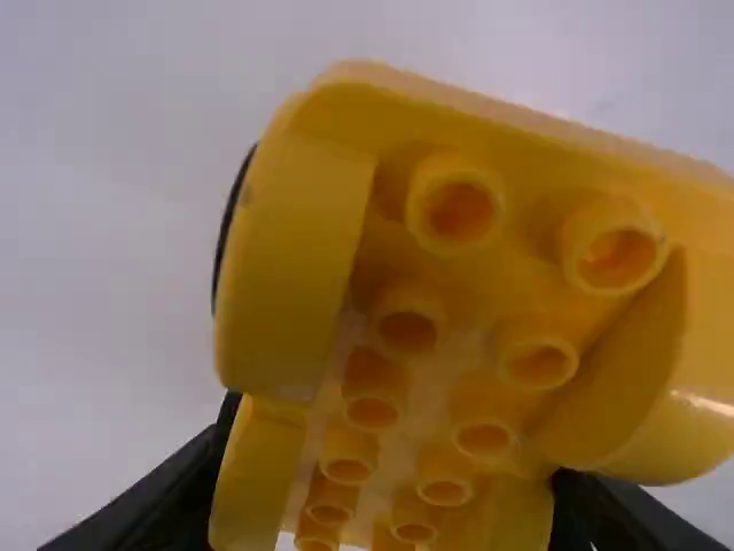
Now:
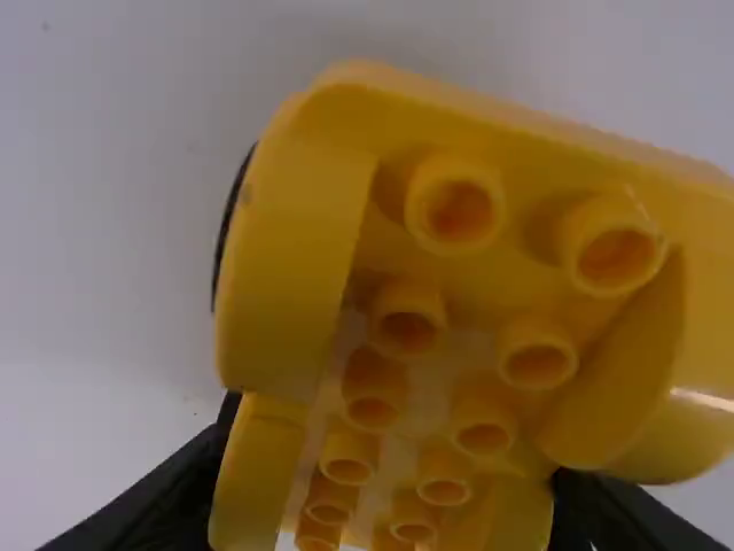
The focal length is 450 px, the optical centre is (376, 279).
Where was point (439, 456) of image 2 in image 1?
moved
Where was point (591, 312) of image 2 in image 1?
moved
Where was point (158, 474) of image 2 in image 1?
on the gripper
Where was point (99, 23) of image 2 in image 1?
out of view
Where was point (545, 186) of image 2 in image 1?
moved
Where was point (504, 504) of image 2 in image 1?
moved
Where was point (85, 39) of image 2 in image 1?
out of view
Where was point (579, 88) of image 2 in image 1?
out of view
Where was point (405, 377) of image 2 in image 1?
moved
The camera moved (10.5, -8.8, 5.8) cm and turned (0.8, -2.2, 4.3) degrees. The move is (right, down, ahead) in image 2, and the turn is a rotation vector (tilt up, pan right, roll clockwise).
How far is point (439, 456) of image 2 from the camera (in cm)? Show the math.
In image 1: it moved, so can't triangulate
Estimated depth: about 7.8 cm
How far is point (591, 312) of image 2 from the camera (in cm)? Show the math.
In image 1: it moved, so can't triangulate
Estimated depth: about 6.1 cm
